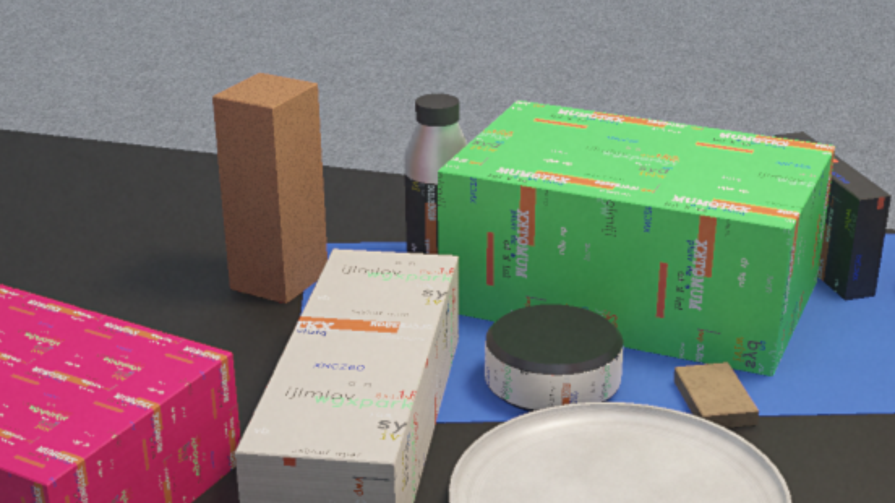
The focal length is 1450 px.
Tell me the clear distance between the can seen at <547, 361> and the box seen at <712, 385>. 3.3 centimeters
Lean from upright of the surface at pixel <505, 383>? 0°
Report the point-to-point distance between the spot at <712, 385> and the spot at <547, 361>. 10.6 centimeters
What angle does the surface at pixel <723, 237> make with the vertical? 0°
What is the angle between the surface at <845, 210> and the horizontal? 90°
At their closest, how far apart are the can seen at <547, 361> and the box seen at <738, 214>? 1.6 centimeters
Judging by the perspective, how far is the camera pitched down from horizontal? 26°
